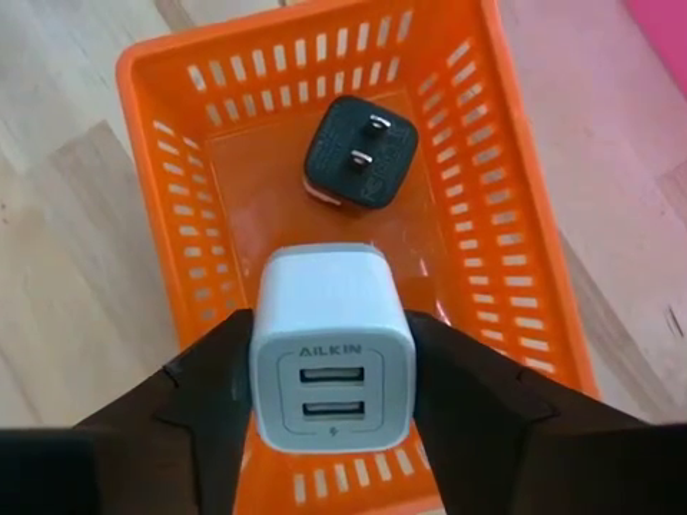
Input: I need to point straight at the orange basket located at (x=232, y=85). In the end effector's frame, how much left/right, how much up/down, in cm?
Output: 3.1 cm to the left, 5.4 cm up
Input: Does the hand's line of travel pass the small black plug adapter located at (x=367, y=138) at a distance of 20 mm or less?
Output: nope
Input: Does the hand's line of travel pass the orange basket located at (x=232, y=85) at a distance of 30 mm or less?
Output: nope
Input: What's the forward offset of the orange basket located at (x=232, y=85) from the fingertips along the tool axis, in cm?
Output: 7.0 cm
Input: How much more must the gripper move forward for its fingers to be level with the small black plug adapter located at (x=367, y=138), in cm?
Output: 5.7 cm
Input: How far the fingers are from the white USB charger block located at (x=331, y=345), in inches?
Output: 0.9 in
